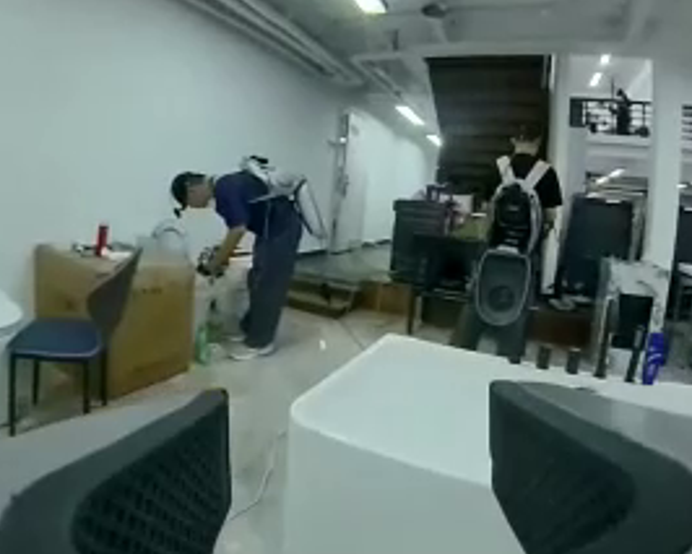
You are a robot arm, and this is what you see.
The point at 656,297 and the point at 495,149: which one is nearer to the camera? The point at 656,297 is in front.
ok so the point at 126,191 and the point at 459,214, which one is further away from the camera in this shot The point at 459,214, I'd say.
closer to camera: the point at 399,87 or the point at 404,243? The point at 404,243 sits closer.
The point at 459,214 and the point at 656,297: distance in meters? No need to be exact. Around 1.9 m.
